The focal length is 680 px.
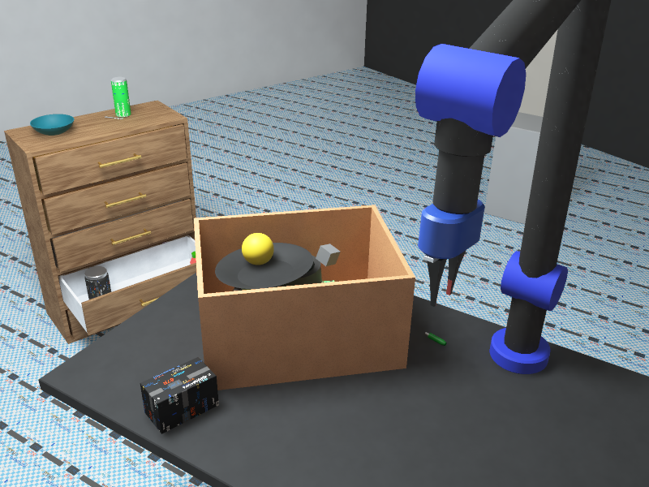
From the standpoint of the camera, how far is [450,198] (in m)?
0.83

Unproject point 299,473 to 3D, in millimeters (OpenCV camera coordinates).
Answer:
(-42, 387, 1139)

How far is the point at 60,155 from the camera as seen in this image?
217.0cm

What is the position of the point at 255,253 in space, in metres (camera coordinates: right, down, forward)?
(-0.141, 0.021, 1.376)

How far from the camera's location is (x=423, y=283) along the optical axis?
113.44 inches

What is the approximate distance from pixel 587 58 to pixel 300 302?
24.78 inches

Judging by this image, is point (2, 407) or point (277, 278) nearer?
point (277, 278)

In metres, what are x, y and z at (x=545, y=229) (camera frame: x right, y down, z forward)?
(0.396, -0.025, 1.213)

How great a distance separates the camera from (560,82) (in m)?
1.08

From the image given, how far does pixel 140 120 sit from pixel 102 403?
1350 mm

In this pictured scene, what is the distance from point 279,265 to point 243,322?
7.95 inches

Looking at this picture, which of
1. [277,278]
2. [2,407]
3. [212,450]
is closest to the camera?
[212,450]

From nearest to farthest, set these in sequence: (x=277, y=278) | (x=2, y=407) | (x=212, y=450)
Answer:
(x=212, y=450)
(x=277, y=278)
(x=2, y=407)

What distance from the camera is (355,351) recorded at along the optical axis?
52.24 inches

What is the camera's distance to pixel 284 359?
1.30 m

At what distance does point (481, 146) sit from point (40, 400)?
6.347ft

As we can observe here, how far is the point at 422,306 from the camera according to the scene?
1.56 metres

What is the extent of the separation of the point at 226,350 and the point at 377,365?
30.6cm

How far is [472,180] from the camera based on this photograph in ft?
2.70

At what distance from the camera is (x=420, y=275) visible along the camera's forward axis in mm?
2936

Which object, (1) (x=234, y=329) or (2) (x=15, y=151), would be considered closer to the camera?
(1) (x=234, y=329)

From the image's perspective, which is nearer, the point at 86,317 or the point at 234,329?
the point at 234,329

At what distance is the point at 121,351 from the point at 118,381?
3.67 inches
